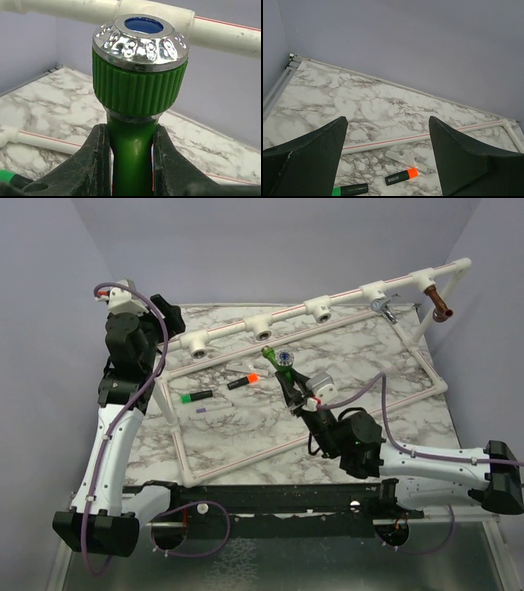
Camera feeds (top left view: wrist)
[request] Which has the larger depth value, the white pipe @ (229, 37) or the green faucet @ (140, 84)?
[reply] The white pipe.
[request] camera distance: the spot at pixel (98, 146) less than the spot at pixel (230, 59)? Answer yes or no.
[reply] Yes.
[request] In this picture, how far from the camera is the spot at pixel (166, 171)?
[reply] 0.087 meters.
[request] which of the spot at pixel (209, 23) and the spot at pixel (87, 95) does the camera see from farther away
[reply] The spot at pixel (87, 95).
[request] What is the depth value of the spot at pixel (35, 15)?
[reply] 0.839 meters.
